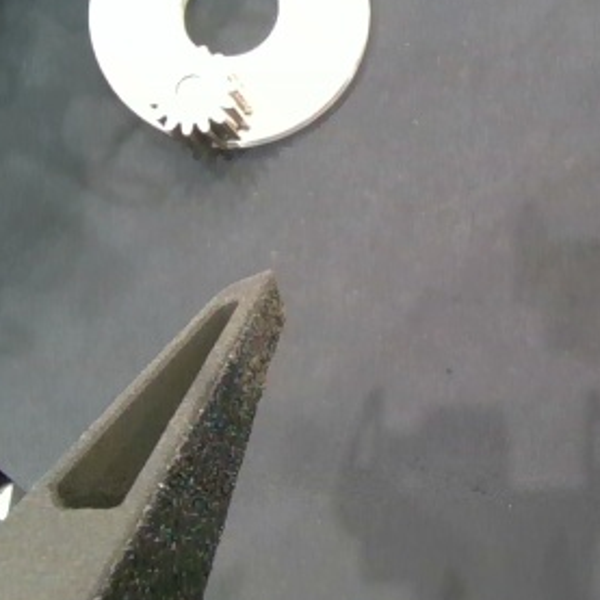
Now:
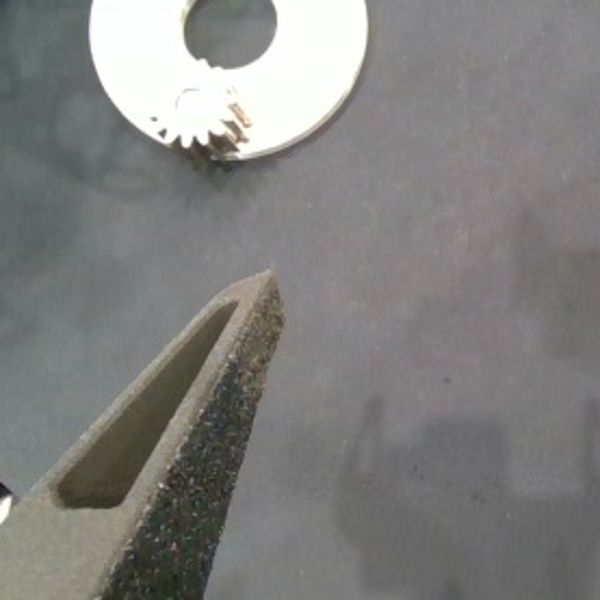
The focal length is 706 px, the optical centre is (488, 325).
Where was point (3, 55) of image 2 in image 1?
[1, 41]
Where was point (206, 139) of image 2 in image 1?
[207, 127]
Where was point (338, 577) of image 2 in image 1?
[339, 567]
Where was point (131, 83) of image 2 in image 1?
[130, 69]
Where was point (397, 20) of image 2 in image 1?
[399, 7]
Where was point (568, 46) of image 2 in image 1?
[572, 34]
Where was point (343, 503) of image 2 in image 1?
[344, 494]
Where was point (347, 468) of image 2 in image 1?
[348, 459]
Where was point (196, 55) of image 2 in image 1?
[196, 41]
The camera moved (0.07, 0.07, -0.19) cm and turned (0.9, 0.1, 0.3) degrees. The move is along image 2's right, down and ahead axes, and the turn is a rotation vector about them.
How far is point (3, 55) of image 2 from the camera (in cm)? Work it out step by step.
Same point in image 1: (1, 41)
Lens distortion: too large to triangulate
Depth by eye ≈ 35.7 cm
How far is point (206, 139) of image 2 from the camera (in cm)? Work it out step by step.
Same point in image 1: (207, 127)
Lens distortion: small
Without the rotation = (207, 127) rotated by (-0.9, -0.1, -0.3) degrees = (206, 140)
Shift in y = 140 − 139 = 1 px, too small to triangulate
Depth by eye ≈ 33.9 cm
